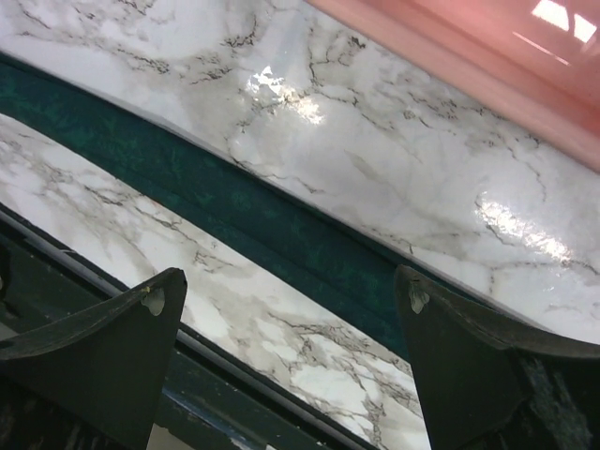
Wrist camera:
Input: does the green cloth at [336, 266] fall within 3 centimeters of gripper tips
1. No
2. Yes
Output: 1
